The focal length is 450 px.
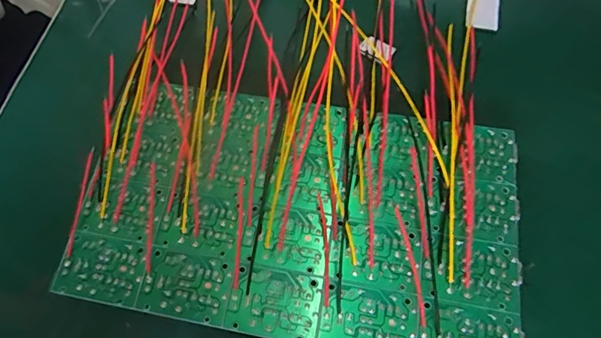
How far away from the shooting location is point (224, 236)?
18.1cm

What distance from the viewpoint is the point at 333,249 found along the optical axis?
180mm

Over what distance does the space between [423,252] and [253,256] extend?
0.066 meters

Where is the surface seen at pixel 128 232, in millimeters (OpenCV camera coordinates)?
(-71, 26, 179)

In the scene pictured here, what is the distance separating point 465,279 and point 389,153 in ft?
0.191

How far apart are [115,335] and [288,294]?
74 mm

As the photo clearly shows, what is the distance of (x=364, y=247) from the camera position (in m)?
0.181

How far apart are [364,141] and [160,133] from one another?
0.296 feet

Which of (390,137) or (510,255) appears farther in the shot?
(390,137)

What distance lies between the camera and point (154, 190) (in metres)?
0.187

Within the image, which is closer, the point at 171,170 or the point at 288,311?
the point at 288,311

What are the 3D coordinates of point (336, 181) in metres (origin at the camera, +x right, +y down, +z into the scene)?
(0.014, 0.006, 0.192)

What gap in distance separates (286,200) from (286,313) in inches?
1.79

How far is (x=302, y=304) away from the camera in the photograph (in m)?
0.171

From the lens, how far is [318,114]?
0.205 meters

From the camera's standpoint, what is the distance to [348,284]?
174mm

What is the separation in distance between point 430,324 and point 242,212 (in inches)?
3.22

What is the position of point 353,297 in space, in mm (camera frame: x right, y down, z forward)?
(19, 48, 172)

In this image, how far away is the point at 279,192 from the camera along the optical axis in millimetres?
189

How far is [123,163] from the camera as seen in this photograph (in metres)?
0.191
